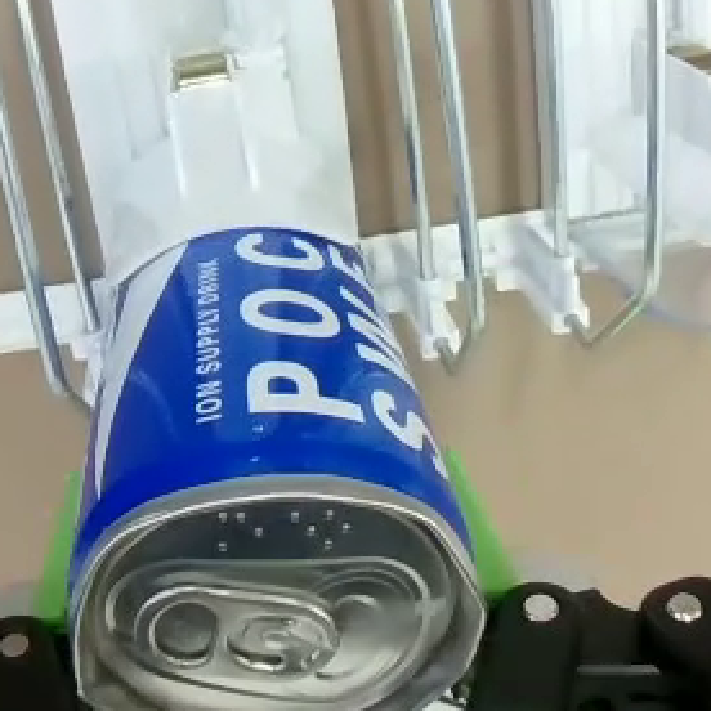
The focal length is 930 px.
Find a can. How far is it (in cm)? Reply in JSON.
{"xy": [276, 596], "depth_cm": 10.5}
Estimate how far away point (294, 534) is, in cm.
10.1
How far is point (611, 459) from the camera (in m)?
0.277
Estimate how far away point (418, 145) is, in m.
0.227
